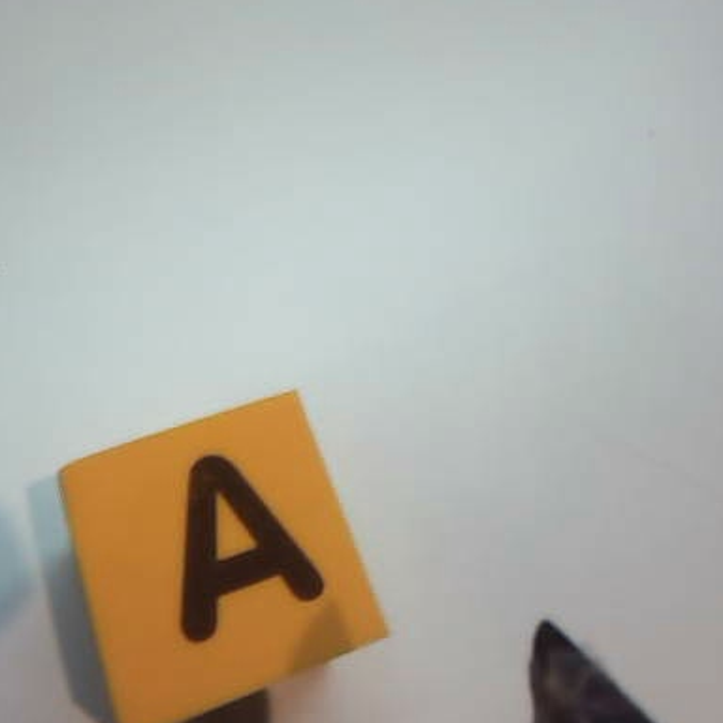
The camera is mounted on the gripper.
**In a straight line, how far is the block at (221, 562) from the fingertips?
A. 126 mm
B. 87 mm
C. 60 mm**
C.

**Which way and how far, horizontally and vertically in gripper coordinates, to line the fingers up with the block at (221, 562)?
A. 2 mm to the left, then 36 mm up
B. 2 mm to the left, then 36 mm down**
B.

